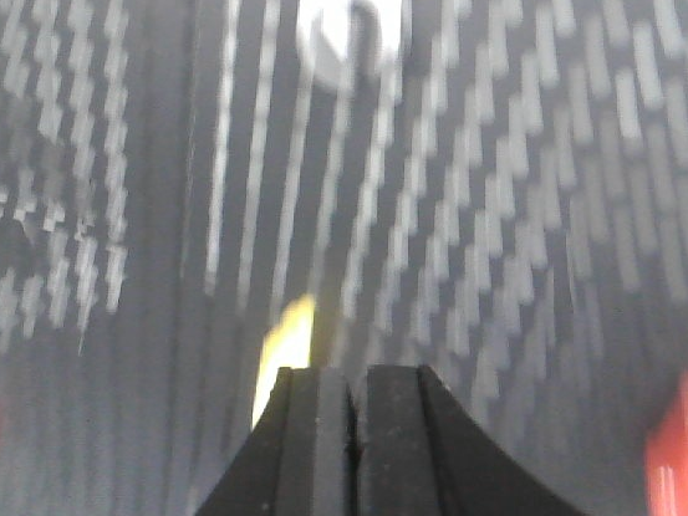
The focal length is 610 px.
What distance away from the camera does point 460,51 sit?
0.219m

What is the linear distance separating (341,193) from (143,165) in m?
0.091

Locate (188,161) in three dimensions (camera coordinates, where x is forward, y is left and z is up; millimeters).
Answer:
(266, 67, 42)

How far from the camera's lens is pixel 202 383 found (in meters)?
0.309

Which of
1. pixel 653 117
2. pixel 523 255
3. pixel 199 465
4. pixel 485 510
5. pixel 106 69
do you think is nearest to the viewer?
pixel 485 510

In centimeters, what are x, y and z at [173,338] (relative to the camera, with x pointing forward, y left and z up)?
(30.4, 8.3, -4.0)

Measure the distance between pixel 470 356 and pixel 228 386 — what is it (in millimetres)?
121

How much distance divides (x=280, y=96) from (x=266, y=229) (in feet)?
0.189

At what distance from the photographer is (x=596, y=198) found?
22.4 centimetres

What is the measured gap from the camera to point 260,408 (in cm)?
30.0

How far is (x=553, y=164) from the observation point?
0.224m

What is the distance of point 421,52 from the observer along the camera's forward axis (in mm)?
223

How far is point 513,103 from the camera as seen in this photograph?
221 mm

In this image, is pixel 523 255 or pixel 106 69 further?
pixel 106 69

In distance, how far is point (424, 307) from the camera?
0.852 feet

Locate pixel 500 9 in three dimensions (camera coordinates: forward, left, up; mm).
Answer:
(211, -54, 86)

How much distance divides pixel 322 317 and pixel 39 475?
0.218 meters

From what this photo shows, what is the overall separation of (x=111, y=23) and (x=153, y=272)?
0.363 ft

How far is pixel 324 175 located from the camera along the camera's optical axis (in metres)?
0.251

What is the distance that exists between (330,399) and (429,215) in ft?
0.515

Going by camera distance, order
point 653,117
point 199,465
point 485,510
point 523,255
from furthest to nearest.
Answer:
point 199,465
point 523,255
point 653,117
point 485,510

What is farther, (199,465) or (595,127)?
(199,465)

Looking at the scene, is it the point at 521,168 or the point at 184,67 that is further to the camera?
the point at 184,67
